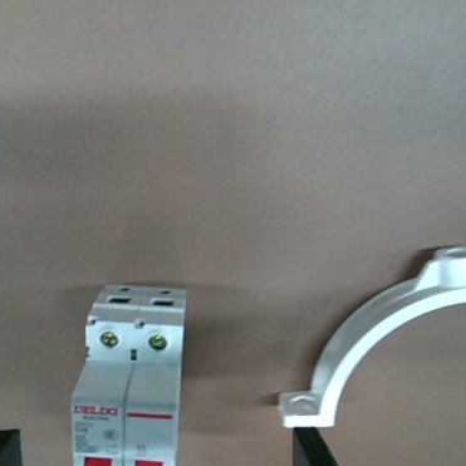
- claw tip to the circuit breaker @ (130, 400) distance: 1.6 centimeters
